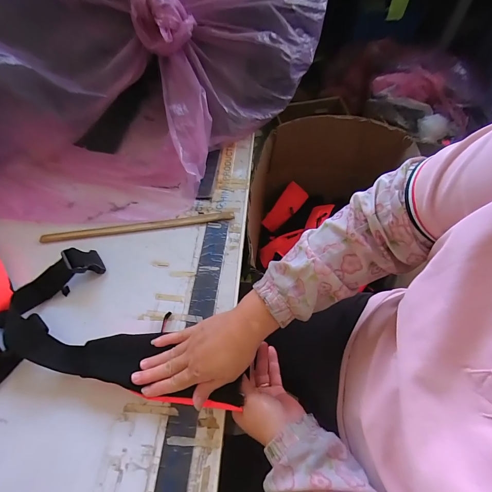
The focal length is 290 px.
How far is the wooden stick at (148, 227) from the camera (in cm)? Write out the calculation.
Edge pixels: (38, 240), (233, 215)
Physical span ≈ 35.0 cm
Span in pixels = √((233 − 38)² + (240 − 215)²) = 197 px
Distance = focal length × physical span / span in pixels = 290 × 35.0 / 197 = 51.5 cm
